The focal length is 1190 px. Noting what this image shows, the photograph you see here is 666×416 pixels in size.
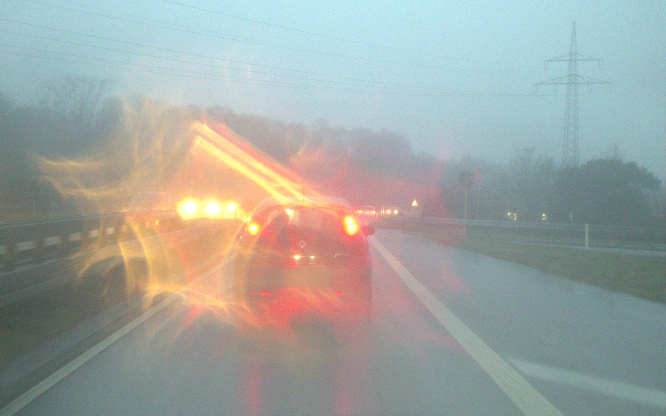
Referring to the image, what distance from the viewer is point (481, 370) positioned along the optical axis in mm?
10494

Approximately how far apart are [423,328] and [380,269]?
0.78 metres

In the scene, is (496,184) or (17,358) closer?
(17,358)

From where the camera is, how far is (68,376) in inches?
390

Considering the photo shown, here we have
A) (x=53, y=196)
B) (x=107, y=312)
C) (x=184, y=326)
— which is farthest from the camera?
(x=53, y=196)

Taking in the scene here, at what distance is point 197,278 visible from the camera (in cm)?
1291

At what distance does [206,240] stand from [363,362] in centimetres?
215

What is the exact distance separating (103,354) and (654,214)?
9.57 metres

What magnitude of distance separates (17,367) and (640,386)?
5.01 meters

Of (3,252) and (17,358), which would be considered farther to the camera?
(3,252)

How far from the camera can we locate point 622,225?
17.5m

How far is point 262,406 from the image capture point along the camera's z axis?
41.7ft

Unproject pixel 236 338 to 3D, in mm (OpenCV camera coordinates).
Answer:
(-1015, 1434, 12764)

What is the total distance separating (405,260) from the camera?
12.8 m

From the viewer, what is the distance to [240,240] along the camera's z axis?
42.6 ft

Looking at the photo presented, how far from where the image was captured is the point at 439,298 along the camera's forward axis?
57.2ft

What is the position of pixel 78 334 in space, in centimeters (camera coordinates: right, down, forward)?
(-258, 133, 1214)

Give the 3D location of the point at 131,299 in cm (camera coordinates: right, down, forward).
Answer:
(-262, 125, 1565)

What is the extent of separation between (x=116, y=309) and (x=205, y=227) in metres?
2.26

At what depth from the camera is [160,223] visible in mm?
23506

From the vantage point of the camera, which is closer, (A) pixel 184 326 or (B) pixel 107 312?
(A) pixel 184 326

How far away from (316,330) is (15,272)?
10.8 feet

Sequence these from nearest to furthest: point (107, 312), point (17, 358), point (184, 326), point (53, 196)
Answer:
1. point (17, 358)
2. point (184, 326)
3. point (107, 312)
4. point (53, 196)
